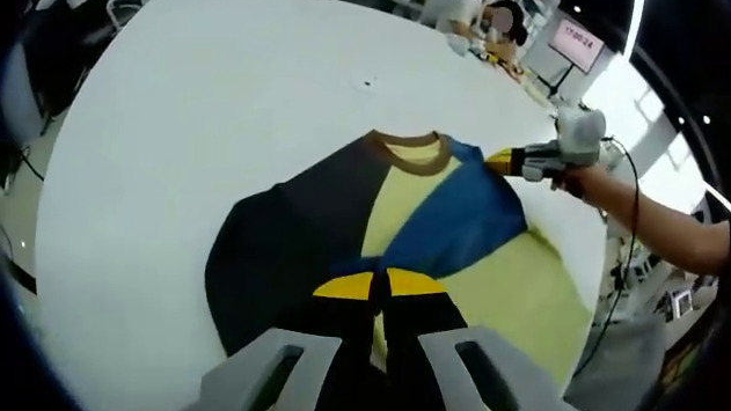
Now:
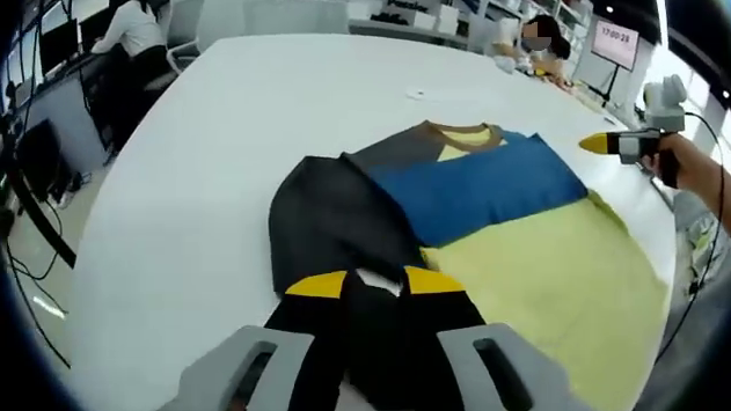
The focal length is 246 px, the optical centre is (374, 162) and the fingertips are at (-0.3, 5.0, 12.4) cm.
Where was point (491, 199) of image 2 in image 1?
[436, 240]
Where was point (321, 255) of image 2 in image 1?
[263, 311]
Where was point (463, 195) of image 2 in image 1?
[408, 235]
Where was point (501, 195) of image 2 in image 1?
[446, 234]
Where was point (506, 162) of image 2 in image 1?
[454, 191]
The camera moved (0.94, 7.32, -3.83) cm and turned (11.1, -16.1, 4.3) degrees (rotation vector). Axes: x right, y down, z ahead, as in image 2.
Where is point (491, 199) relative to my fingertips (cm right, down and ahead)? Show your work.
Match in image 1: (436, 240)
Lens distortion: small
Corrected for the turn = (436, 240) rotated by (-11.1, 16.1, -4.3) degrees = (537, 303)
Shift in y = 303 − 199 = 104 px
Pixels from centre = 303 − 162 = 141 px
Depth = (focal length × move down − pixels from centre × move ahead) / shift = (246 × 7.32 − 141 × (-3.83)) / 104 = (1800.72 − (-540.03)) / 104 = 2340.75 / 104 = 22.5 cm
Right of the camera ≈ 11.8 cm
Down from the camera ≈ 3.8 cm
From the fingertips = (right, down, depth) − fingertips = (11.8, 3.8, 22.5) − (-0.3, 5.0, 12.4) = (12.1, -1.2, 10.1) cm
If I closed now, would that point be between the fingertips? no
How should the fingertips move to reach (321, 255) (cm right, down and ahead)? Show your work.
Match in image 1: (263, 311)
Lens distortion: too large to triangulate
Depth by eye ≈ 14.4 cm
Right of the camera ≈ -3.3 cm
Down from the camera ≈ 5.8 cm
From the fingertips = (right, down, depth) − fingertips = (-3.3, 5.8, 14.4) − (-0.3, 5.0, 12.4) = (-3.0, 0.8, 2.0) cm
If I closed now, would that point be between the fingertips? no
